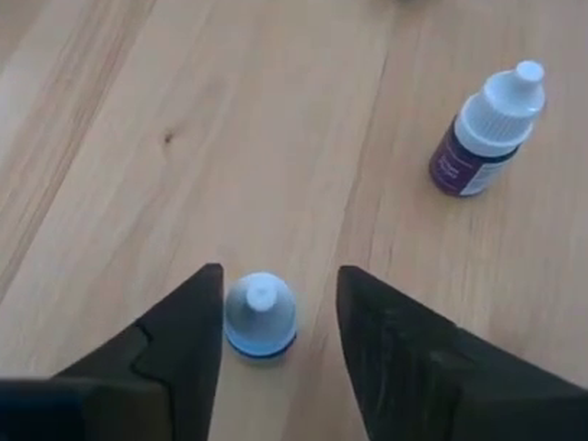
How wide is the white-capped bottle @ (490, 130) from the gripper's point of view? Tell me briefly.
I'd say 1.7 centimeters.
